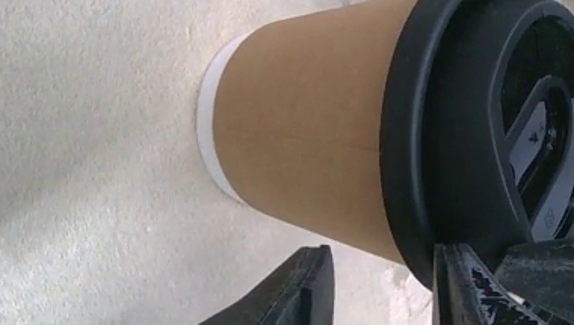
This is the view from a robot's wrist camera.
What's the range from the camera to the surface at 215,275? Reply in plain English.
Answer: It's roughly 222 mm from the lens.
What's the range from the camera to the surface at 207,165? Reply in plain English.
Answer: It's roughly 216 mm from the lens.
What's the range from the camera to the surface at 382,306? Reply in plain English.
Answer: It's roughly 291 mm from the lens.
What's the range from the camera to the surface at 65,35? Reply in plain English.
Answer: It's roughly 181 mm from the lens.
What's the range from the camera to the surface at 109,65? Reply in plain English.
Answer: It's roughly 191 mm from the lens.
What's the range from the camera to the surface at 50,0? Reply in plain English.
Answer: It's roughly 178 mm from the lens.
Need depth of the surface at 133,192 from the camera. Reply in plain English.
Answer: It's 199 mm away.
